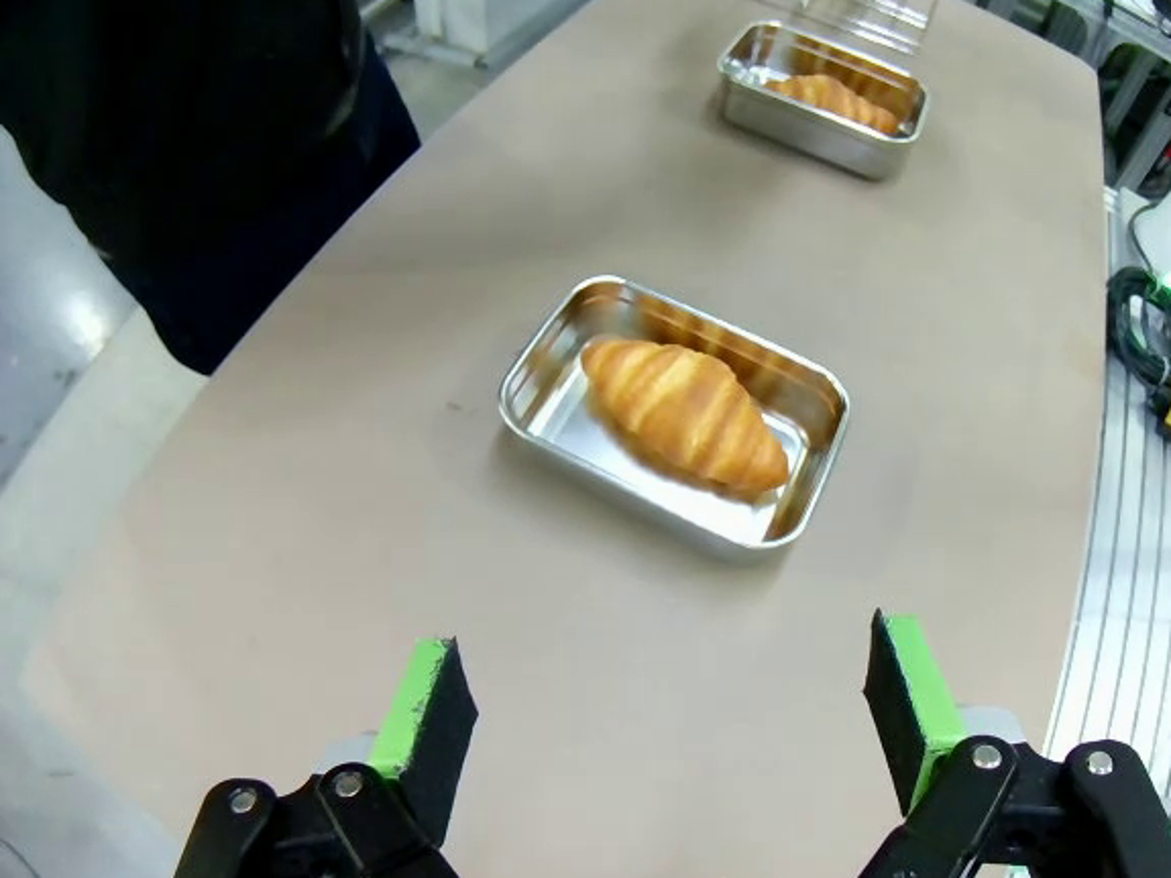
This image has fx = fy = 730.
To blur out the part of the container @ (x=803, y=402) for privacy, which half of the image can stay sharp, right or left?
left
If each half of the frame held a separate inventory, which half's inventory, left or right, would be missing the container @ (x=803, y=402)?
left
